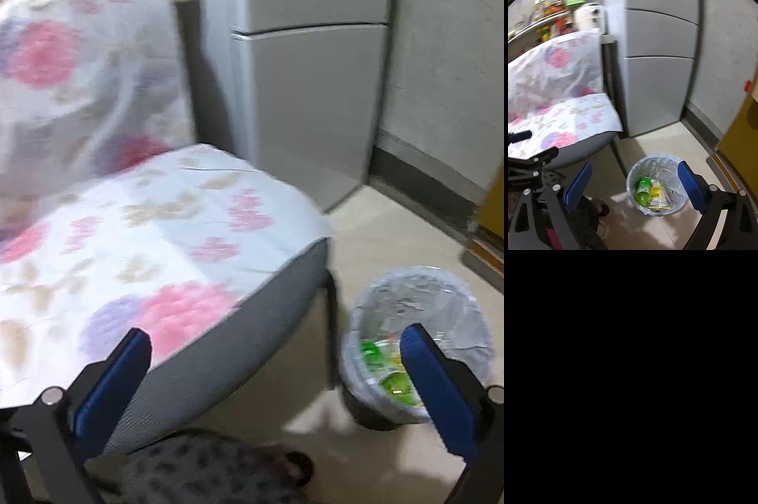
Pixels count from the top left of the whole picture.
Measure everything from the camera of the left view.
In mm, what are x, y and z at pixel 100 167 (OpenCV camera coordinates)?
(-252, -137, 456)

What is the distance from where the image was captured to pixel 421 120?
0.823 meters

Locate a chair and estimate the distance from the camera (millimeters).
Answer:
(85, 249), 349 millimeters

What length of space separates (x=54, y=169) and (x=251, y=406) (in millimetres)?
609

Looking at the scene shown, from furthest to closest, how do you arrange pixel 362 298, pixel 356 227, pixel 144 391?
pixel 356 227
pixel 362 298
pixel 144 391

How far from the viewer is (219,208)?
359mm

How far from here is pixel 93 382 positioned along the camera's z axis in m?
0.076

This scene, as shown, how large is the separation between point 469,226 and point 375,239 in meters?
0.365

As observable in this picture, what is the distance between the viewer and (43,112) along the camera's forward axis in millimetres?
339

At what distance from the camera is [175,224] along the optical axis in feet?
1.162

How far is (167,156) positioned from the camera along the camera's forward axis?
18.48 inches

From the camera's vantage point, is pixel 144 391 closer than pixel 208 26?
Yes

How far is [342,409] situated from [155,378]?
1.738 feet

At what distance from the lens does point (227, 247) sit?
31.6cm

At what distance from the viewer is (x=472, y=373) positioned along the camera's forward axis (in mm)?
70

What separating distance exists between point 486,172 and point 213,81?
828 mm

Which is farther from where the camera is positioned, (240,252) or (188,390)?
(240,252)

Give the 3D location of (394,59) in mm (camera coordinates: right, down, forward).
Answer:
(439, -606, 759)
